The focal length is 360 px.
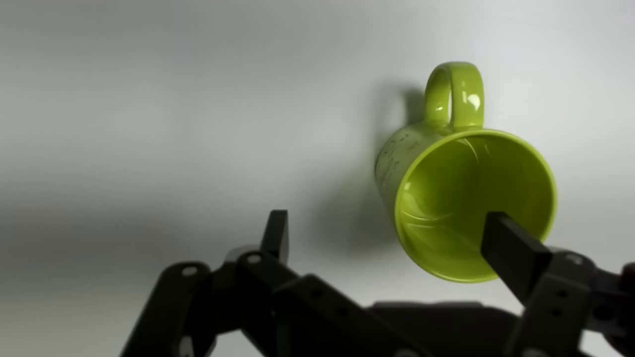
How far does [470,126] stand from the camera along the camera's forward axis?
0.646ft

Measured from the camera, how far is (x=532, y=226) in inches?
8.27

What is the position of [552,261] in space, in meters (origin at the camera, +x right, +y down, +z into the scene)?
(0.074, 0.026, 0.116)

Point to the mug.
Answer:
[446, 183]

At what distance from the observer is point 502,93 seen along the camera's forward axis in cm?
27.1

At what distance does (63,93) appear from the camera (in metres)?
0.279

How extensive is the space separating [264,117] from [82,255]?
199mm

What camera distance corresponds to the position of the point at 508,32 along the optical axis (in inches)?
10.26

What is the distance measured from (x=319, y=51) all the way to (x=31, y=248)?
0.960 ft

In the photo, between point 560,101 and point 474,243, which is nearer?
point 474,243

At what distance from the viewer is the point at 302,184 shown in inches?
11.46

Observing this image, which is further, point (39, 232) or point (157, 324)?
point (39, 232)

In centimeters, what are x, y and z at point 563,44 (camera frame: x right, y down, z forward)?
(17.5, -9.8, 26.2)

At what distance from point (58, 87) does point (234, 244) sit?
0.181 metres

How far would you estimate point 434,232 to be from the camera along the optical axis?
27.3 centimetres

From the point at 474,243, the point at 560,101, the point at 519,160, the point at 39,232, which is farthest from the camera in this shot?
the point at 39,232

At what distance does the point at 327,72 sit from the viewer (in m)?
0.270

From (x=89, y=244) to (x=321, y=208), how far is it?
7.86 inches
